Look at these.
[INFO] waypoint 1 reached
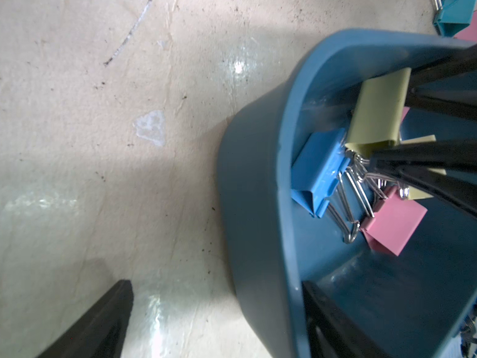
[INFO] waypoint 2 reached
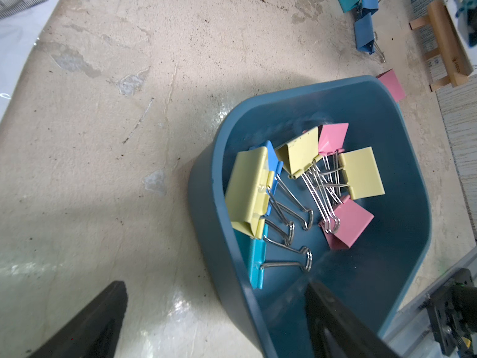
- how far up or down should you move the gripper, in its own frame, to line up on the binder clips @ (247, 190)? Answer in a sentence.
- In the eye-in-hand camera, the up/down gap between the gripper's aim and the binder clips @ (247, 190) is 2.0 centimetres up.
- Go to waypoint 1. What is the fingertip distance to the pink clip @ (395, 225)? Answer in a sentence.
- From the end effector fingertips to the pink clip @ (395, 225) it is 16.3 centimetres.
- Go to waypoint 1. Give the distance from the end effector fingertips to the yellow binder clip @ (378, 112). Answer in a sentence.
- The distance from the fingertips to the yellow binder clip @ (378, 112) is 12.5 centimetres.
